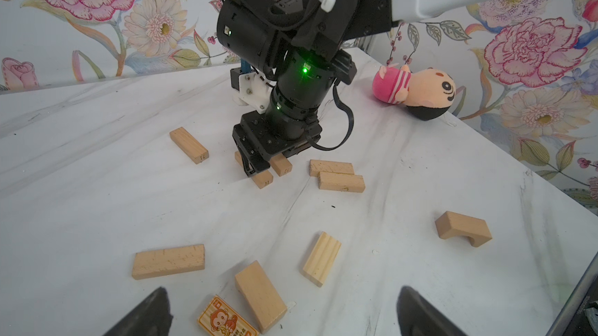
The lateral move that lines the hand up with the plain block seen at (169, 261) is 13.0 cm to the left.
The z-distance from the camera to the plain block seen at (169, 261) is 26.7 cm.
